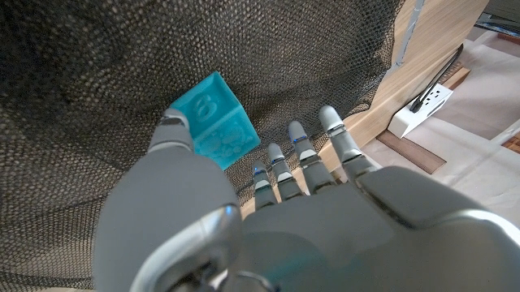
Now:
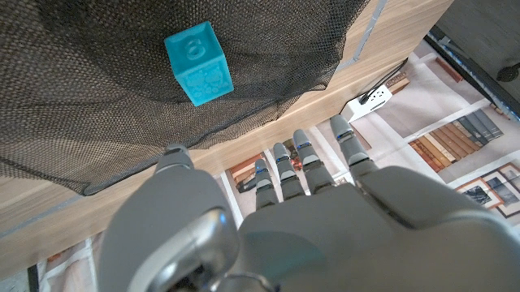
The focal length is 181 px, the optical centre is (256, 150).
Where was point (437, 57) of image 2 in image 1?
[498, 32]
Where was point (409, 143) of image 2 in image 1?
[504, 145]
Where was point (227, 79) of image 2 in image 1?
[249, 132]
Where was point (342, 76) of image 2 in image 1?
[385, 87]
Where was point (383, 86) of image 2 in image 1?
[438, 84]
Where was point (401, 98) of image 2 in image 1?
[465, 91]
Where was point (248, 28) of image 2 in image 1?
[265, 66]
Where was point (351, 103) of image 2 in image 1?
[400, 114]
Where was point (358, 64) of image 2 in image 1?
[402, 69]
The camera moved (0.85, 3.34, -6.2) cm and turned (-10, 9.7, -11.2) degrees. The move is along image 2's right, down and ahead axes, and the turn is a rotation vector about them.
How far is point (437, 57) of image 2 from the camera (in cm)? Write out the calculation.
Same point in image 1: (498, 32)
Lens distortion: small, but non-square pixels can throw off triangulation
Depth: about 63.5 cm
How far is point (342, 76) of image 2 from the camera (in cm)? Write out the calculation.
Same point in image 1: (385, 87)
Lens distortion: small, but non-square pixels can throw off triangulation
Depth: about 45.0 cm
